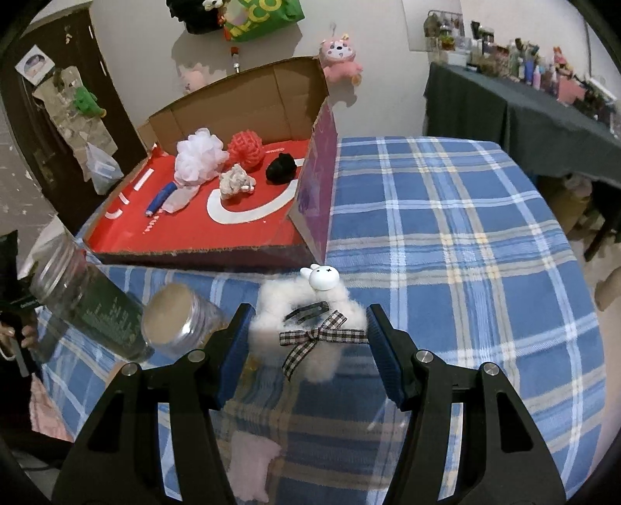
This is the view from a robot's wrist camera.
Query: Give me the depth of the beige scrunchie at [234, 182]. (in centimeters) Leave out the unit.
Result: 25.9
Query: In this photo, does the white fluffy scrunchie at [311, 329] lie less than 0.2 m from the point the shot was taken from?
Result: yep
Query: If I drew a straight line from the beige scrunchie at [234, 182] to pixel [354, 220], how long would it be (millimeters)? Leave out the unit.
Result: 142
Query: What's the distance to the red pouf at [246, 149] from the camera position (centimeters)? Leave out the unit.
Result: 30.2
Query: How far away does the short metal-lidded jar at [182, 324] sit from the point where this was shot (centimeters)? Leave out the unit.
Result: 9.9
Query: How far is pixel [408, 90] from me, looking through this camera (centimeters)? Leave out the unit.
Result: 90.8
